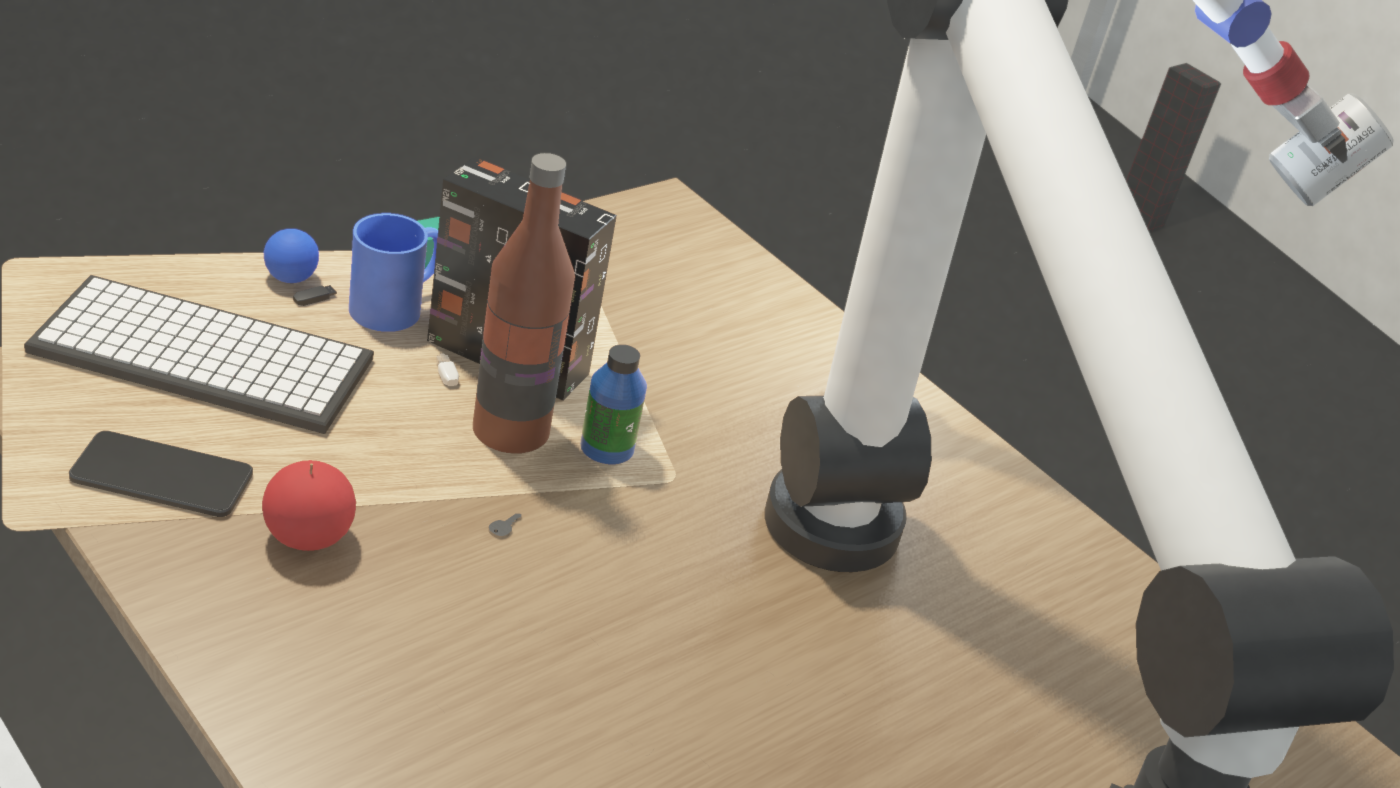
3D distance between the bottle located at (526, 322) and the mug located at (389, 271): 23 cm
depth to the can located at (1320, 164): 182 cm
farther object (the bottle located at (526, 322) | pixel (65, 743)): pixel (65, 743)
depth diff pixel (368, 203) - the plug located at (314, 295): 182 cm
distance the can located at (1320, 164) to the plug located at (314, 295): 108 cm
spatial distance pixel (368, 203) to pixel (389, 219): 189 cm
depth of pixel (389, 219): 174 cm
pixel (85, 478) depth estimate: 148 cm
